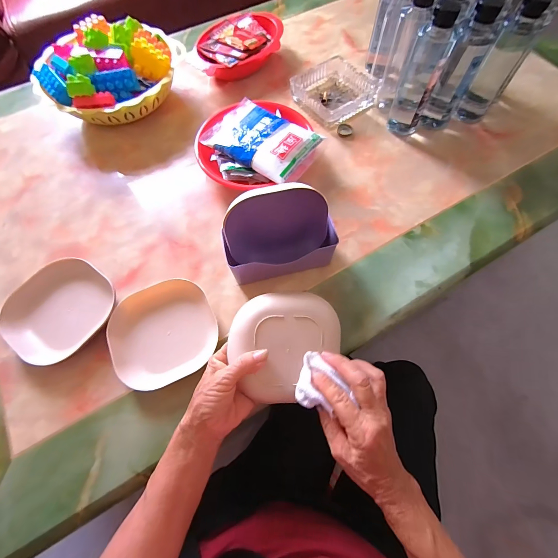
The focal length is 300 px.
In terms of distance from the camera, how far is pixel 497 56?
17.73 inches

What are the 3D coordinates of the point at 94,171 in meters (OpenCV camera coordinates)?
(-0.319, -0.186, 0.514)

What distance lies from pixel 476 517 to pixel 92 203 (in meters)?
1.015

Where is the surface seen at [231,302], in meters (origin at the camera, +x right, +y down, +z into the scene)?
(-0.067, 0.032, 0.414)

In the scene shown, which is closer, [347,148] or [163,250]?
[163,250]

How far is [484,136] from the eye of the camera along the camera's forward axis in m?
0.525

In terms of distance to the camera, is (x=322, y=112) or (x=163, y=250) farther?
(x=322, y=112)

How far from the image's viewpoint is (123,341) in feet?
1.246

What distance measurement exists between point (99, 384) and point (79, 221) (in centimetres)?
26.0

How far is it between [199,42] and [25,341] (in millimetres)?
610

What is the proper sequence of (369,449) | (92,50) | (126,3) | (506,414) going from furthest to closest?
(126,3) > (506,414) > (92,50) > (369,449)

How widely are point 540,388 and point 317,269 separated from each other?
35.37 inches

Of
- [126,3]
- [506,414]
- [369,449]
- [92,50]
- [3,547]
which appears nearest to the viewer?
[369,449]

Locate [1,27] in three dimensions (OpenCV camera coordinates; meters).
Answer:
(-0.792, -0.715, 0.850)

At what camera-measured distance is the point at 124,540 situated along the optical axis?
10.76 inches

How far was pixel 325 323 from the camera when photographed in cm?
34.2

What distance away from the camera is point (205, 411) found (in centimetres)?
30.5

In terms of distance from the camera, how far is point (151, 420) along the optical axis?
1.137 feet

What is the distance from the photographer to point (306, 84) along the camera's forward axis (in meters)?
0.573

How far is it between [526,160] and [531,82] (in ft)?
0.864

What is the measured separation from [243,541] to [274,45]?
2.616 feet

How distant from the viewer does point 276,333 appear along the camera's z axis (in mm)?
334

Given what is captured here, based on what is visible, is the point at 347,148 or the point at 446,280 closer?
the point at 446,280
